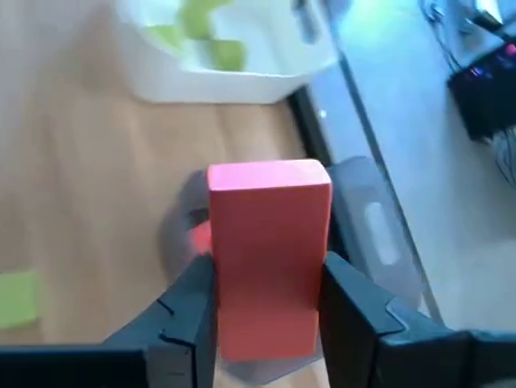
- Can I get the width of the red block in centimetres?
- 2.8 centimetres
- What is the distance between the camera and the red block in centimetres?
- 8.7 centimetres
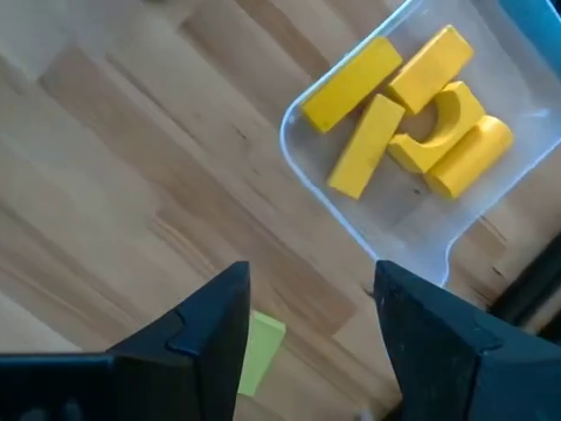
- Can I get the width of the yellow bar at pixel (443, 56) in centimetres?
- 3.0 centimetres
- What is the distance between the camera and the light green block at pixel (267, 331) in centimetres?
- 29.0 centimetres
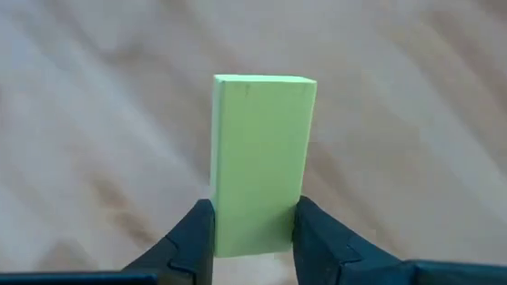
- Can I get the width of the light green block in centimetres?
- 2.9 centimetres
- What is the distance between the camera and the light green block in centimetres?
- 8.6 centimetres
